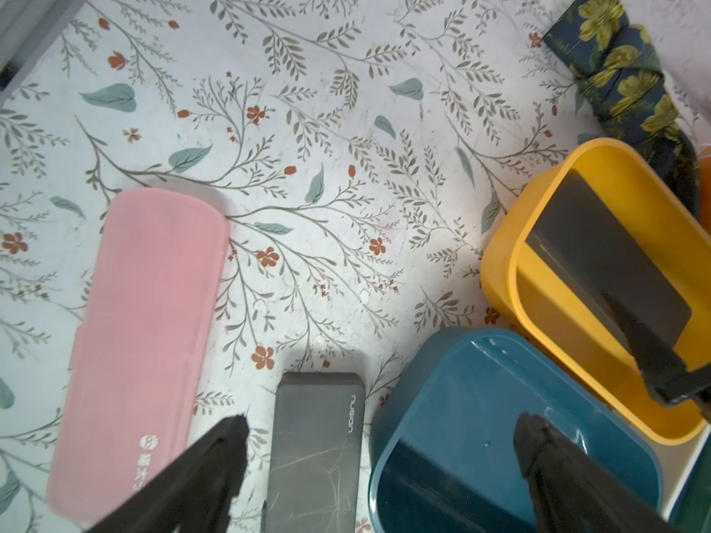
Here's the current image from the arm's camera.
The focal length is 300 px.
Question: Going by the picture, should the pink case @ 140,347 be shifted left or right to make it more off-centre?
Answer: left

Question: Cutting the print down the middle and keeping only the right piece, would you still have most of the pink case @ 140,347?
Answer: no

